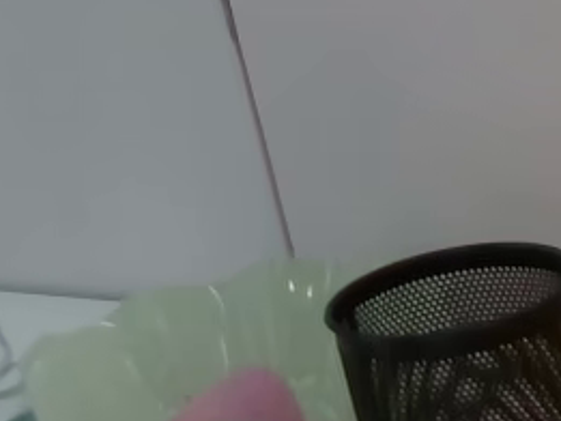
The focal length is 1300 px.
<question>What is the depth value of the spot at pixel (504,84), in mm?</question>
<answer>about 616 millimetres</answer>
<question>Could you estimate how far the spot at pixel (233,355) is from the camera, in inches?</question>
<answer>about 25.9 inches</answer>
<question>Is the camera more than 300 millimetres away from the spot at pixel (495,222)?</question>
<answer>yes</answer>
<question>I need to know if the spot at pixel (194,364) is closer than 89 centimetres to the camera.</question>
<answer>yes</answer>
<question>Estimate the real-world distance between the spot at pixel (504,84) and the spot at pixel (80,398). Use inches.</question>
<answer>about 9.7 inches</answer>
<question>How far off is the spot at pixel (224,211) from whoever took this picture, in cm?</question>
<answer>about 78.1 centimetres</answer>
